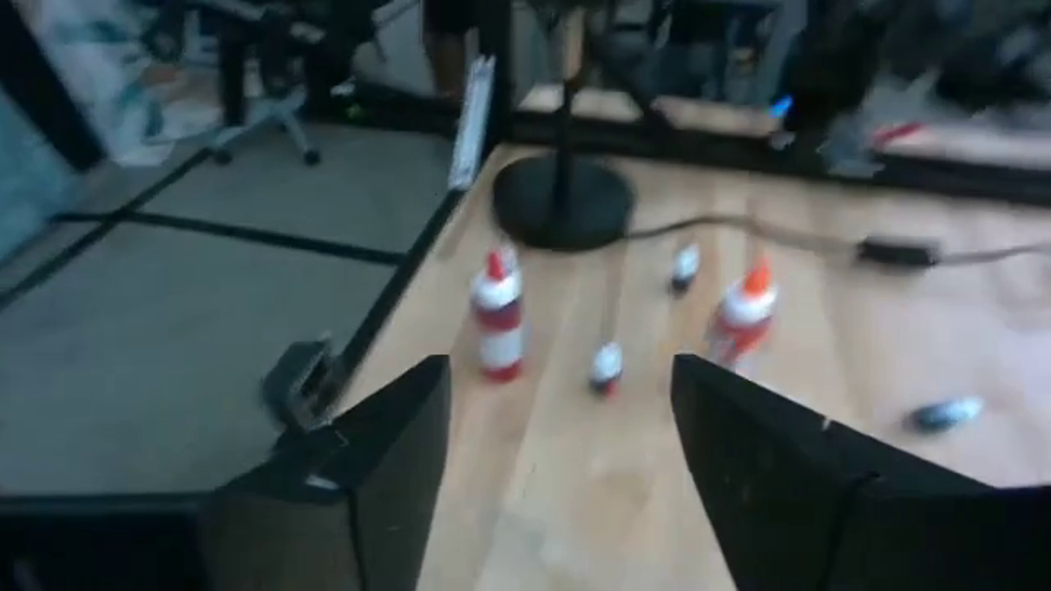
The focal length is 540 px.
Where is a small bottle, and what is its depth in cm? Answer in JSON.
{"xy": [739, 329], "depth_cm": 34.6}
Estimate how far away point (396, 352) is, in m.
0.433
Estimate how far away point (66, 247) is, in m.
1.855
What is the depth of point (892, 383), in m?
0.406
